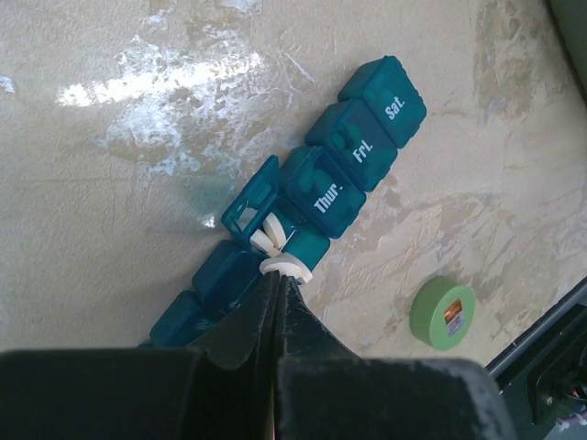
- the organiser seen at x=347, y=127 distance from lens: 162 mm
